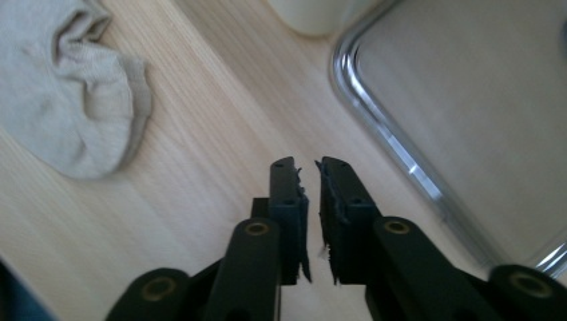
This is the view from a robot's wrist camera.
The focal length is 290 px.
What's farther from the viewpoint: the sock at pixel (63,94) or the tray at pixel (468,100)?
The tray.
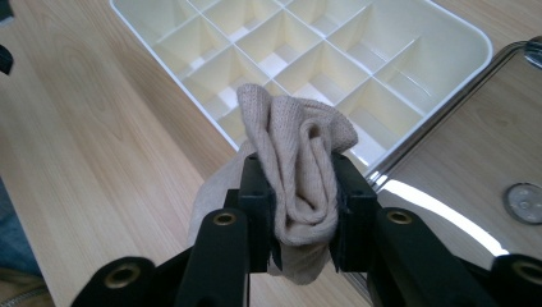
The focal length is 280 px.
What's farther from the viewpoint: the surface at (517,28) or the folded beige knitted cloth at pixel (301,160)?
The surface at (517,28).
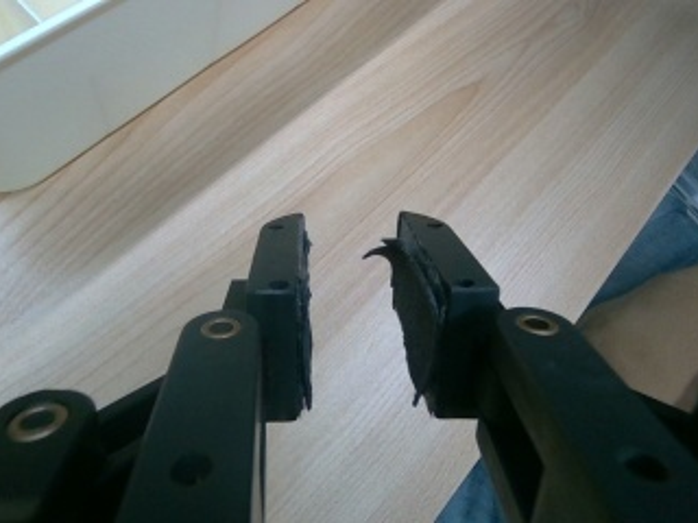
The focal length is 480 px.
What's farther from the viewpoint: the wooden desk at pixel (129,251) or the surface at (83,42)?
The wooden desk at pixel (129,251).
